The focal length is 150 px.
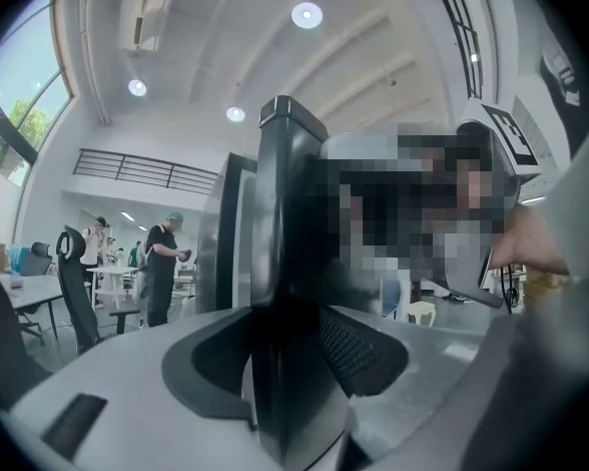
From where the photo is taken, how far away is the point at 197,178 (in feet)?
12.039

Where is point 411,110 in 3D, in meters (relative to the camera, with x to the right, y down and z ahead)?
(3.822, -3.990, 3.318)

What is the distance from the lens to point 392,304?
68.73 inches

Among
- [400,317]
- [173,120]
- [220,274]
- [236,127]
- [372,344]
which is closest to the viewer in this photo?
[372,344]

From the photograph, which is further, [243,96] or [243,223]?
[243,96]

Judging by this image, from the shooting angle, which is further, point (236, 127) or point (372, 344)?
point (236, 127)

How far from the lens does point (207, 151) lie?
3807 mm

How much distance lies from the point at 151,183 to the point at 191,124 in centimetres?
221.0

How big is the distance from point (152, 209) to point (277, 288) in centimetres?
479.1

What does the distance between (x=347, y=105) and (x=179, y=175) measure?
550.4 centimetres

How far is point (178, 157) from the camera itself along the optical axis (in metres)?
3.277

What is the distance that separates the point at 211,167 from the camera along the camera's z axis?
154.22 inches

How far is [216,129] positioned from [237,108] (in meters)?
1.132

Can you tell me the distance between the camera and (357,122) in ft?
14.461

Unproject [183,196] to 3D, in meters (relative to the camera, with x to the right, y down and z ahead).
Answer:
(-2.930, -1.013, 3.387)

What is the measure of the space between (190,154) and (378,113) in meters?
6.087

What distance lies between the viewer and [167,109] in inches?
111.56

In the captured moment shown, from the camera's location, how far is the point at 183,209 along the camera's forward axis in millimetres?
3447

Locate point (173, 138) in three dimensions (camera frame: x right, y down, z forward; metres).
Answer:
(-3.417, -2.741, 3.114)

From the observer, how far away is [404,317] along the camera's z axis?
1.670 meters

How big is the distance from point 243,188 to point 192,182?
4.575m

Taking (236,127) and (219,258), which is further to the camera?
(236,127)

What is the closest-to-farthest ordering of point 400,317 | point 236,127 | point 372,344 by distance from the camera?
point 372,344 → point 400,317 → point 236,127
